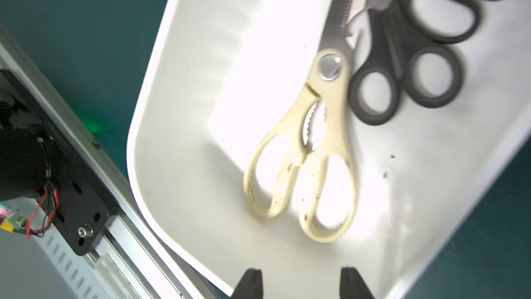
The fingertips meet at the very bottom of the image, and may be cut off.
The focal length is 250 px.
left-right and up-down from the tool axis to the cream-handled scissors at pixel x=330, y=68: 2.3 centimeters to the right; 5.4 centimeters up
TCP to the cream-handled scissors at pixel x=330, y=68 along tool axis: 11.4 centimeters
